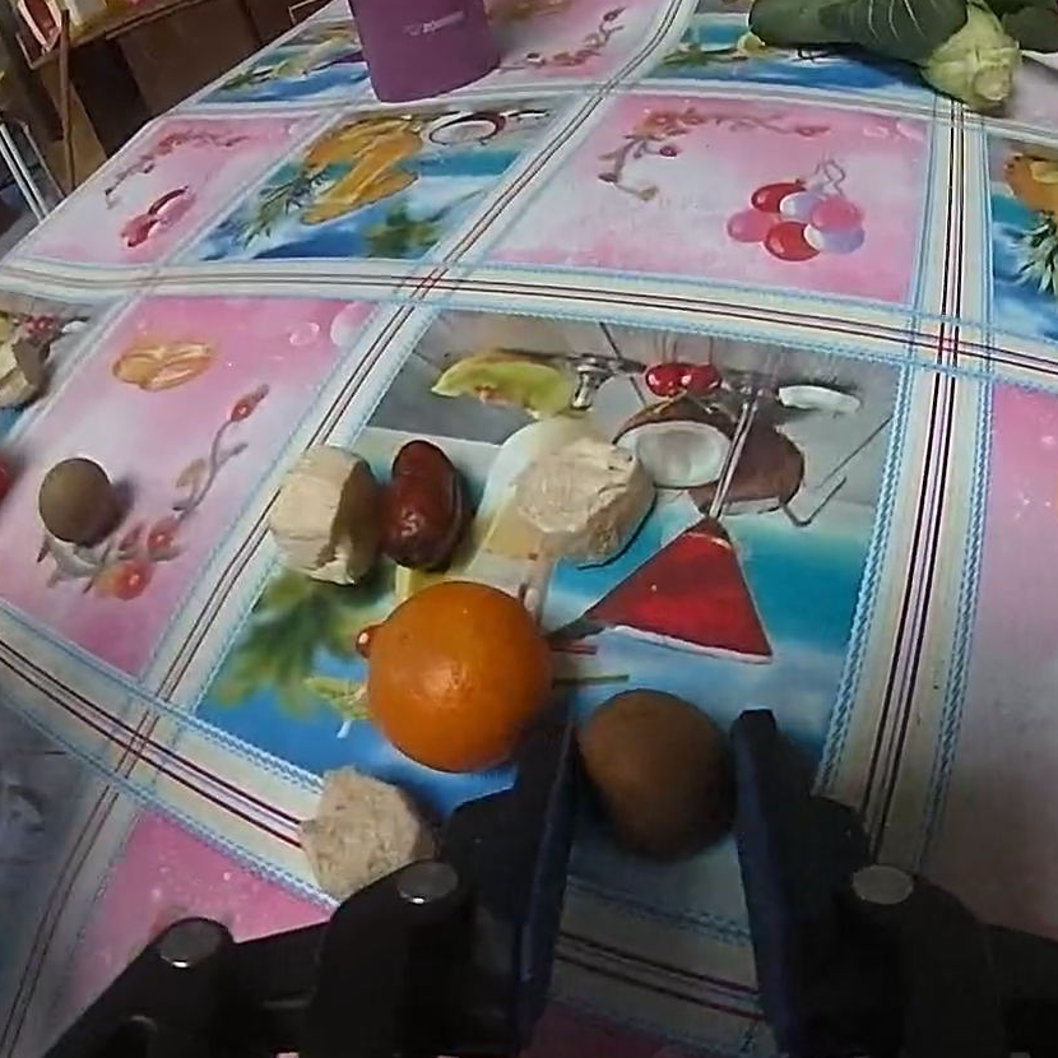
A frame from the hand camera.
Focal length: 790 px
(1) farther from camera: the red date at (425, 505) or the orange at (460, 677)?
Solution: red date
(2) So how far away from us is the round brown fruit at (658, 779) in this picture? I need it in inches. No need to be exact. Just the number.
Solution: 4
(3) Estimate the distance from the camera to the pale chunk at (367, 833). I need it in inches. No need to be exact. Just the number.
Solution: 4
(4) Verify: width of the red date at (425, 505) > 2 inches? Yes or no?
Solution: no
